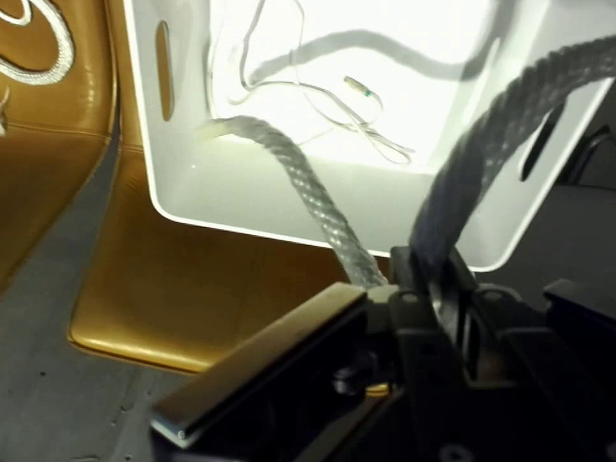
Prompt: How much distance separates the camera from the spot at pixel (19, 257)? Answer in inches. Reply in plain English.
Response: The spot at pixel (19, 257) is at a depth of 19.9 inches.

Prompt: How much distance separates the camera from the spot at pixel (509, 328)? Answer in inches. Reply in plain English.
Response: The spot at pixel (509, 328) is at a depth of 4.2 inches.

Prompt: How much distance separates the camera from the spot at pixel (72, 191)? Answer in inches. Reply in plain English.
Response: The spot at pixel (72, 191) is at a depth of 22.0 inches.

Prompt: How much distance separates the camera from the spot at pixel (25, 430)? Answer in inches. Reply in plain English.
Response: The spot at pixel (25, 430) is at a depth of 21.1 inches.

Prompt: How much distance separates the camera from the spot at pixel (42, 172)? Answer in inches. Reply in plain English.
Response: The spot at pixel (42, 172) is at a depth of 22.5 inches.

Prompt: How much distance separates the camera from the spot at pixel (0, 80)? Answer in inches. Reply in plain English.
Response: The spot at pixel (0, 80) is at a depth of 23.2 inches.

